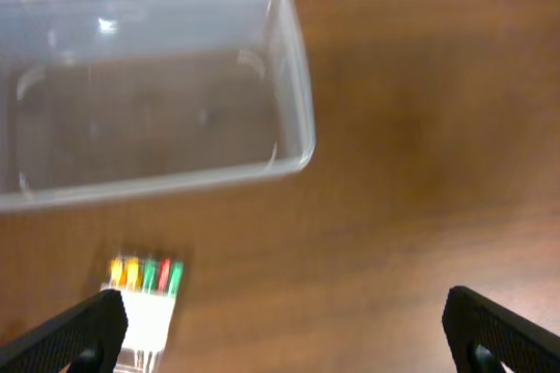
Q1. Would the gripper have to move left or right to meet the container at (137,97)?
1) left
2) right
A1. 1

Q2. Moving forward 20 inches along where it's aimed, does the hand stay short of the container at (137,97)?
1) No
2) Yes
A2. 1

